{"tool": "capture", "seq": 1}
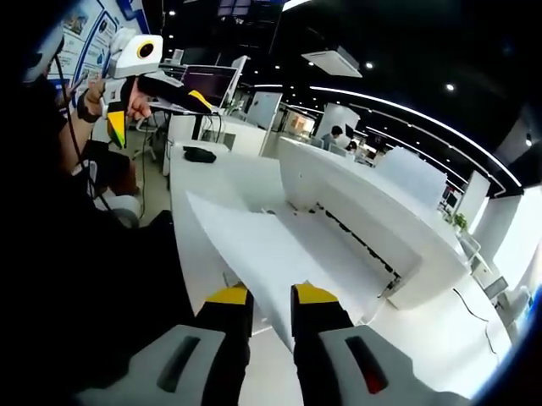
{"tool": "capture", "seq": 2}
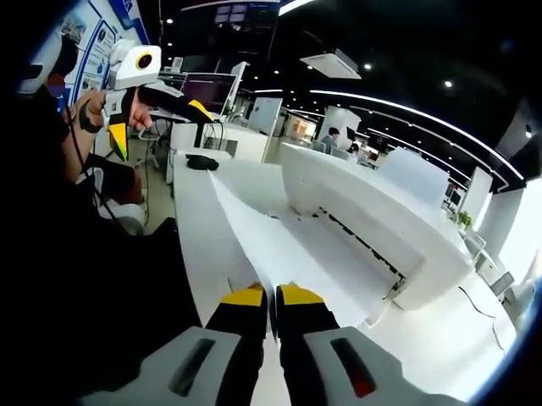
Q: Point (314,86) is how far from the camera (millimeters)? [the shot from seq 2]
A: About 4205mm from the camera.
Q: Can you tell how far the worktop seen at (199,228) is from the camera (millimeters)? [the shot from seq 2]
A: About 267mm.
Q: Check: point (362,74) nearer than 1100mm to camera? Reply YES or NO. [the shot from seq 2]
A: NO
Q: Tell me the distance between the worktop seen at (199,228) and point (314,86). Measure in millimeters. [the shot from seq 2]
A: 5398mm
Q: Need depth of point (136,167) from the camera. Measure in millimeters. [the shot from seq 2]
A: Its depth is about 1961mm.
